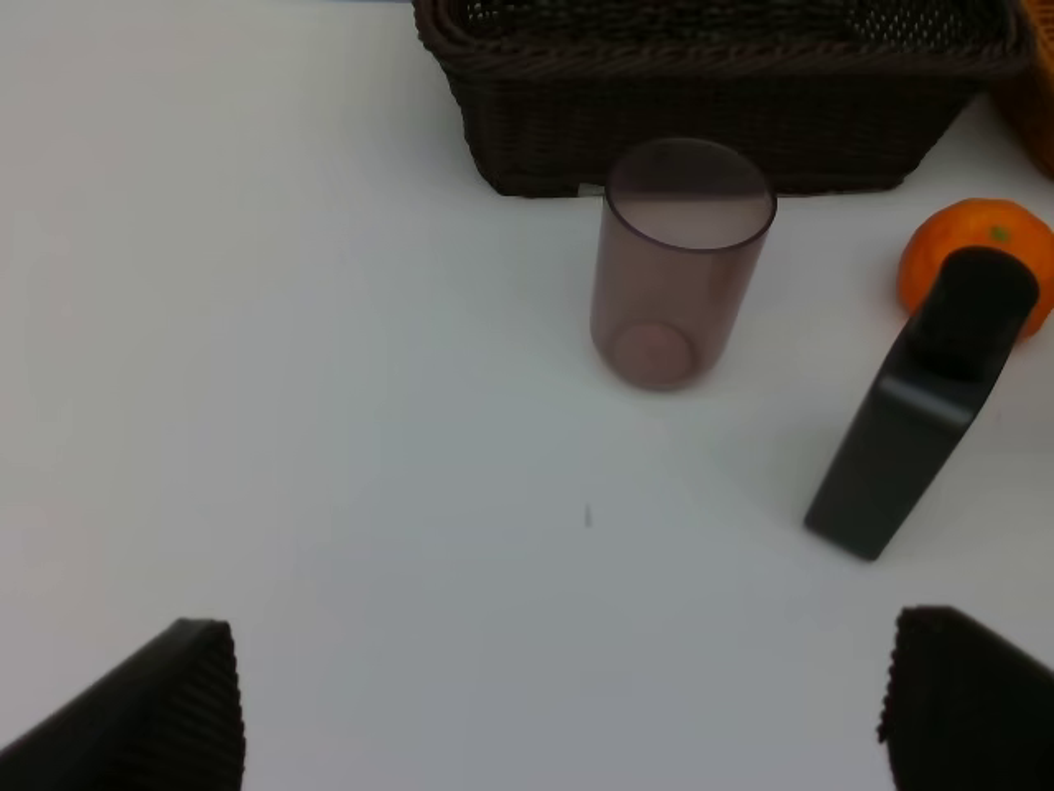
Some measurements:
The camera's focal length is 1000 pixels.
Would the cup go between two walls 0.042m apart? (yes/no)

no

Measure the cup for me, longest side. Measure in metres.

That's around 0.112m.

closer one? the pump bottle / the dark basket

The pump bottle, by the look of it.

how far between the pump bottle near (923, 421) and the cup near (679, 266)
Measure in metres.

Just about 0.106m.

